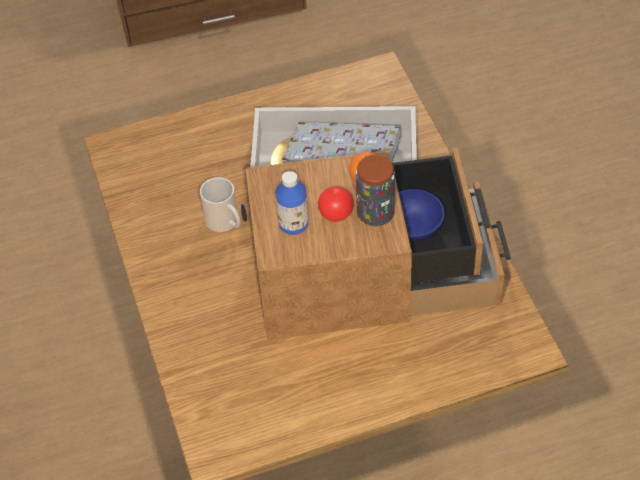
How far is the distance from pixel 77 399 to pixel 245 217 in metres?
0.942

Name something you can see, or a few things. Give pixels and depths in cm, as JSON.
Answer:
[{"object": "mug", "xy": [219, 205], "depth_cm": 283.8}, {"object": "jar", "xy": [375, 190], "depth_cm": 249.5}]

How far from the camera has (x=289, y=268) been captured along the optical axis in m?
2.537

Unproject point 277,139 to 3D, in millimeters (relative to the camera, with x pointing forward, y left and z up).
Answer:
(3076, 102, 242)

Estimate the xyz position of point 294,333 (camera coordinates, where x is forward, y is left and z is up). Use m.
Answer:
(2.718, 0.054, -0.199)

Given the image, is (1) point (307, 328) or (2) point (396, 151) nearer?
(1) point (307, 328)

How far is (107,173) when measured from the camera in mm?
3035

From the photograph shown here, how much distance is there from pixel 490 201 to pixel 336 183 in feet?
4.430

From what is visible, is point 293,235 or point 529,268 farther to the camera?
point 529,268

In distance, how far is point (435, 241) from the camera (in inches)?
106.62

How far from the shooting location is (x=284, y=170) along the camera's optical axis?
2693 mm

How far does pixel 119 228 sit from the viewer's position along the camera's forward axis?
2.930 m

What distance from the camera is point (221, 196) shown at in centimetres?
292.7

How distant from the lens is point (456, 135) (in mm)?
4097

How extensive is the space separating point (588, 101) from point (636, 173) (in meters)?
0.332

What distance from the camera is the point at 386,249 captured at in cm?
255.3

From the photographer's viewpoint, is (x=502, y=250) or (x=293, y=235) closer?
(x=293, y=235)

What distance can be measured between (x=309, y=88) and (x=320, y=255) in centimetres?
75.2
